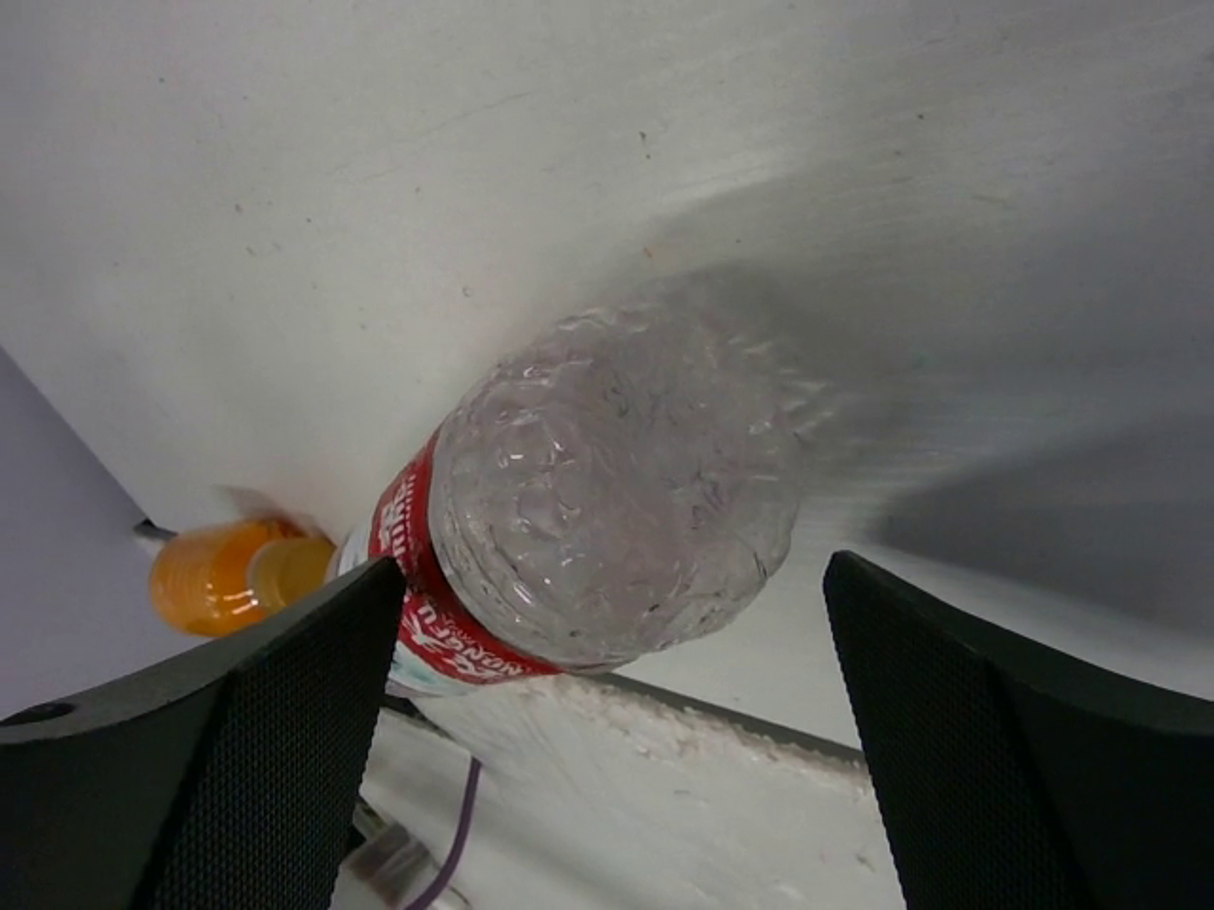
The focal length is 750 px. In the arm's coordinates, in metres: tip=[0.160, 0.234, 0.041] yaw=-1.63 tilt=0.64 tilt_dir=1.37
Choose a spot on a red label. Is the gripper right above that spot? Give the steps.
Red label: pixel (441, 630)
Where the gripper would land: (615, 556)
Error right in the picture ≈ -0.020 m
Error up in the picture ≈ -0.007 m
Picture right, in the arm's axes = (cos(yaw), sin(yaw)) = (cos(-1.63), sin(-1.63)) = (-0.059, -0.998)
Picture up, in the arm's axes = (-sin(yaw), cos(yaw)) = (0.998, -0.059)
Move = error right * picture right + error up * picture up = -0.020 * (-0.059, -0.998) + (-0.007) * (0.998, -0.059) = (-0.006, 0.020) m
New position = tip + move = (0.160, 0.234) + (-0.006, 0.020) = (0.154, 0.254) m
Distance to move = sqrt((-0.006)^2 + 0.020^2) = 0.021 m
Lined up (within 0.02 m)? 0.021 >= 0.02, so no
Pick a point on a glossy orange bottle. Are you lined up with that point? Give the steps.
Glossy orange bottle: pixel (224, 577)
Where the gripper would land: (615, 556)
Error right in the picture ≈ -0.229 m
Error up in the picture ≈ -0.177 m
Picture right, in the arm's axes = (cos(yaw), sin(yaw)) = (cos(-1.63), sin(-1.63)) = (-0.059, -0.998)
Picture up, in the arm's axes = (-sin(yaw), cos(yaw)) = (0.998, -0.059)
Move = error right * picture right + error up * picture up = -0.229 * (-0.059, -0.998) + (-0.177) * (0.998, -0.059) = (-0.163, 0.239) m
New position = tip + move = (0.160, 0.234) + (-0.163, 0.239) = (-0.003, 0.473) m
Distance to move = sqrt((-0.163)^2 + 0.239^2) = 0.289 m
Lined up (within 0.02 m)? 0.289 >= 0.02, so no
